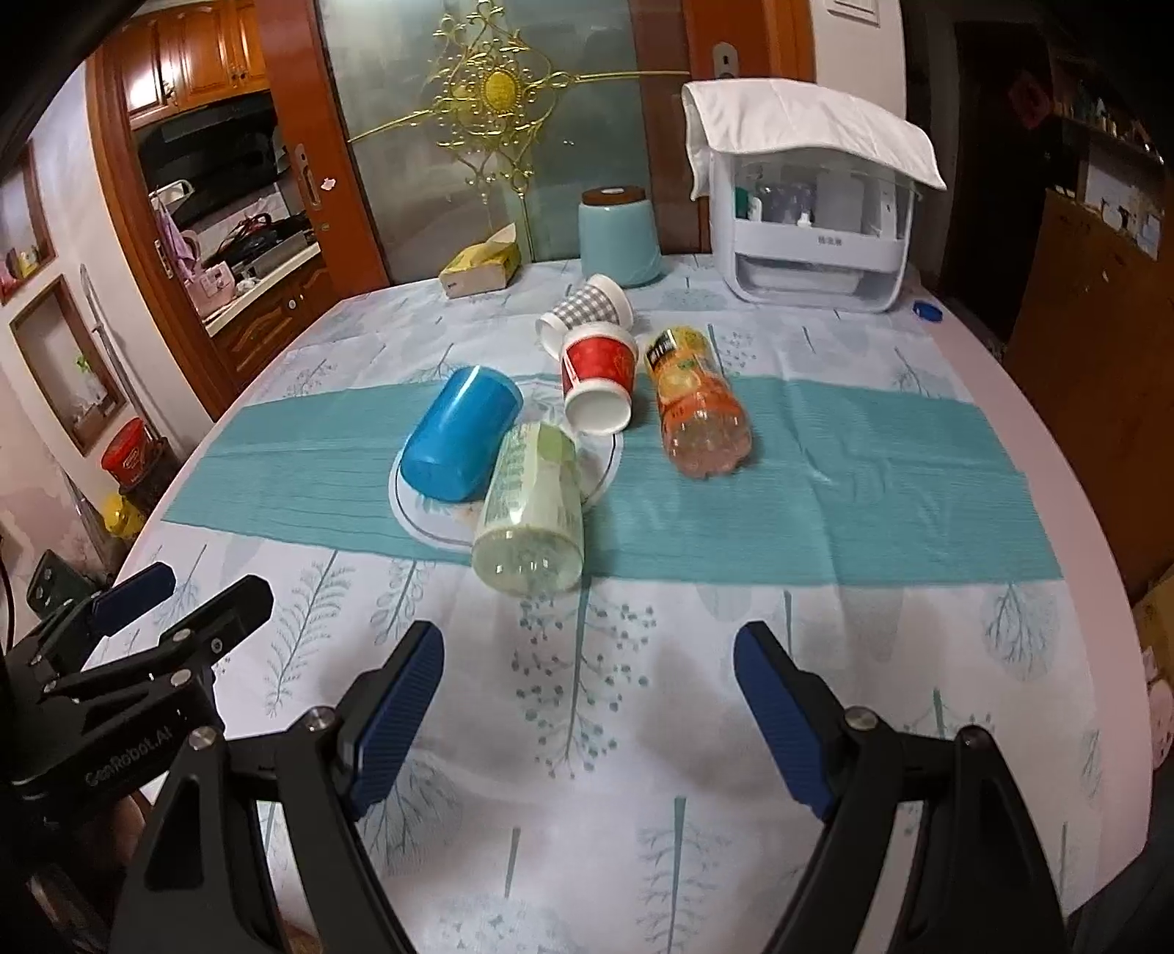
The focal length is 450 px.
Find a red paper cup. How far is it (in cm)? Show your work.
Position in the image: (601, 352)
Edges: (562, 378), (633, 378)
Apparent size = 633 − 562 = 71 px
Physical size ≈ 5.7 cm
Distance = focal length × physical size / apparent size = 450 × 5.7 / 71 = 36.1 cm
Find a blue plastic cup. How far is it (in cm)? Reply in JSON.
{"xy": [450, 452], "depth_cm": 30.8}
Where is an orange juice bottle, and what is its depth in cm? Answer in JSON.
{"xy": [703, 419], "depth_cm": 28.6}
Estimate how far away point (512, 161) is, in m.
0.58
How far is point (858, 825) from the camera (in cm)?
4.9
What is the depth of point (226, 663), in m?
0.26
